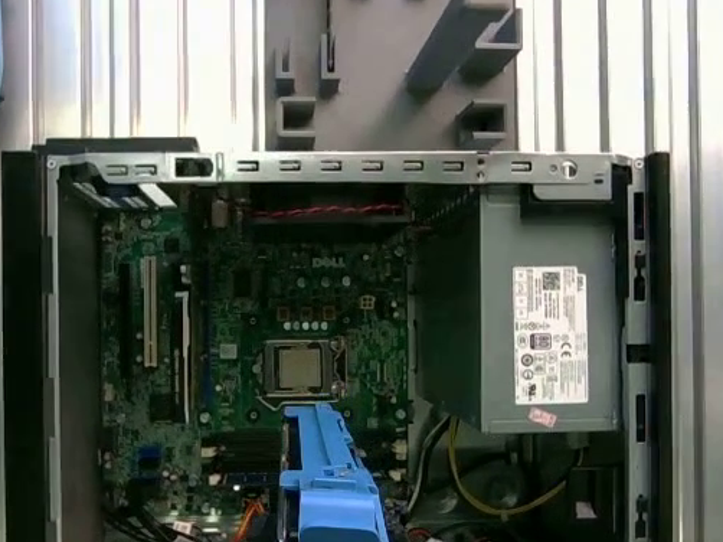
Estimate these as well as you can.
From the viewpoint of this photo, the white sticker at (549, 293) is 12.6 inches away.
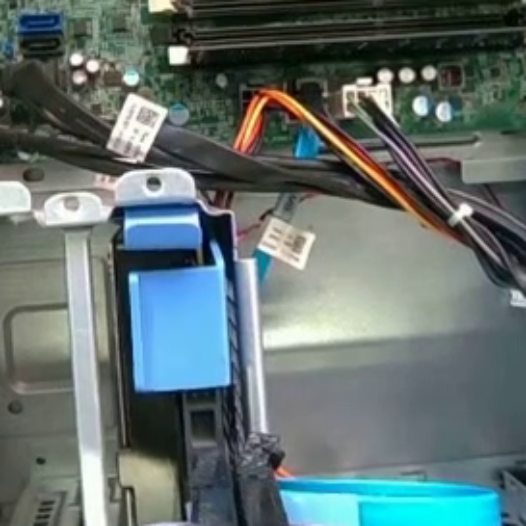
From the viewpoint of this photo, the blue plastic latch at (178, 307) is 6.5 inches away.
